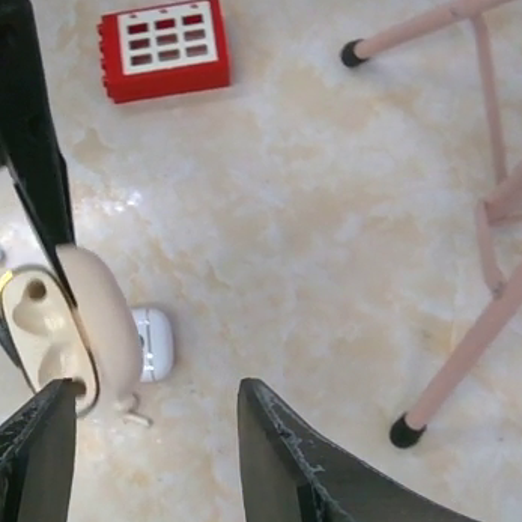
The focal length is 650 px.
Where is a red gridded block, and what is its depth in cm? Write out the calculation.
Location: (163, 42)
Edges: (100, 60), (225, 40)
Apparent span = √((225 − 100)² + (60 − 40)²) = 127 px
Real span ≈ 9.9 cm
Distance from the camera = focal length × real span ÷ apparent span = 650 × 9.9 ÷ 127 = 50.7 cm
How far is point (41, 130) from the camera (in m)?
0.205
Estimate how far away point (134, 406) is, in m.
0.478
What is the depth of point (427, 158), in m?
0.500
